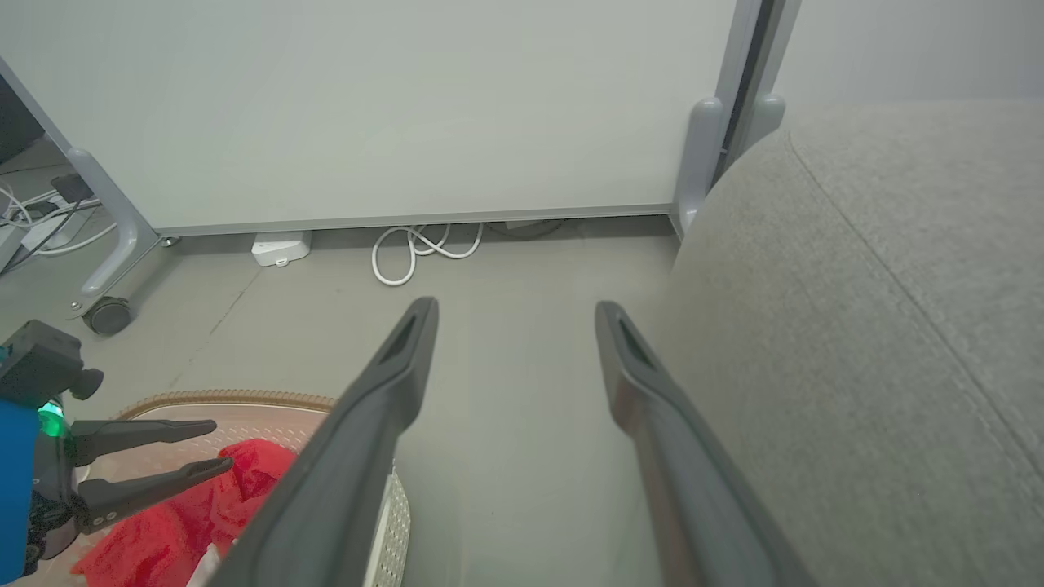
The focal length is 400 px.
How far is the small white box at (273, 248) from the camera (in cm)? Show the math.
Actual span ≈ 10.0 cm
Opposite edges: (252, 250), (309, 247)
Span in pixels = √((309 − 252)² + (250 − 247)²) = 57 px
Distance = focal length × actual span ÷ span in pixels = 400 × 10.0 ÷ 57 = 70.2 cm
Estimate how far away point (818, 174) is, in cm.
21.3
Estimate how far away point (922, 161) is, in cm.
18.6
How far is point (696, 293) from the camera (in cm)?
29.6
